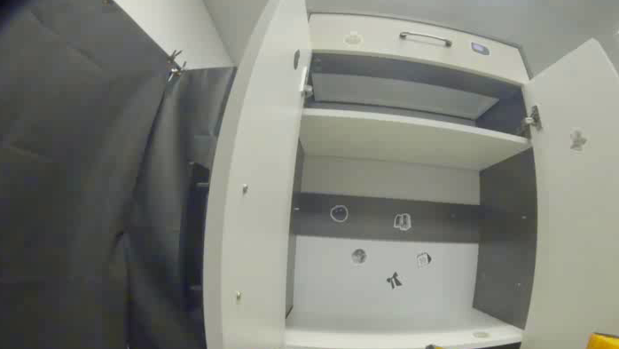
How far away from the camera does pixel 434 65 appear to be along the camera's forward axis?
58.9 cm

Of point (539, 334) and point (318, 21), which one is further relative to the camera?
point (318, 21)

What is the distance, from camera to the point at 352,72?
68.3 cm

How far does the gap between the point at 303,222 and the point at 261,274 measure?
1.553 feet

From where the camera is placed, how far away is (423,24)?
0.628m

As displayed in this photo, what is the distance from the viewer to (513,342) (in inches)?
14.00

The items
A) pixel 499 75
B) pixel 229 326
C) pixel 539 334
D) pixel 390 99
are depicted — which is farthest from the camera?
pixel 390 99

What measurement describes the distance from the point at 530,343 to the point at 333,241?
58.0 centimetres

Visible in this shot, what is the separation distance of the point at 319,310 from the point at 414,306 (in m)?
0.275

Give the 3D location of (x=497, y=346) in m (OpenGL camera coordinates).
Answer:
(0.436, -0.450, -0.435)

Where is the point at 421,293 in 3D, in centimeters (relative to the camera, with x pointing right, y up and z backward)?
(31.3, -37.7, -68.6)

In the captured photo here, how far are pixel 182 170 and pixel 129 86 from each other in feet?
1.453

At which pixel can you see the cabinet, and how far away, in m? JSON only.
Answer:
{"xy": [403, 137], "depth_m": 0.611}

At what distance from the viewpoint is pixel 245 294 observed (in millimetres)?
239

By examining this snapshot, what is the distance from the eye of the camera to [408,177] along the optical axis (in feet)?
2.548

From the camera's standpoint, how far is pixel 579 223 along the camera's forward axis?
314mm

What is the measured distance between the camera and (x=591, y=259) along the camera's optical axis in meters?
0.263

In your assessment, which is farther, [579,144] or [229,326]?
[579,144]
